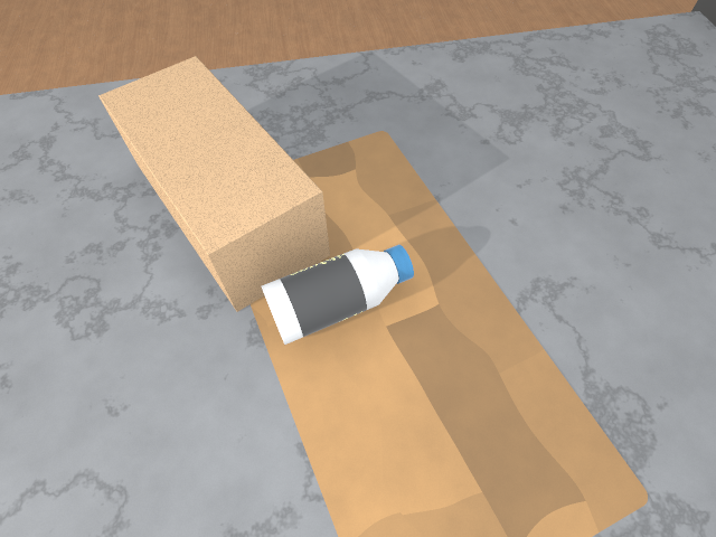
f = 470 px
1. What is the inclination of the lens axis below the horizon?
58 degrees
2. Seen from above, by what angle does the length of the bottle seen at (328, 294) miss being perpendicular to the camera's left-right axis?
67 degrees
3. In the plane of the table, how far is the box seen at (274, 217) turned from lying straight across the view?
54 degrees
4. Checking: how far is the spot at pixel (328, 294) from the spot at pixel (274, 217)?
69mm
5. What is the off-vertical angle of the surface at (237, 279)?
0 degrees
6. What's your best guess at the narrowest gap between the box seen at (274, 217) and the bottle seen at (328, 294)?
10mm
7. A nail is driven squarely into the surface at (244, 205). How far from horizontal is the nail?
90 degrees
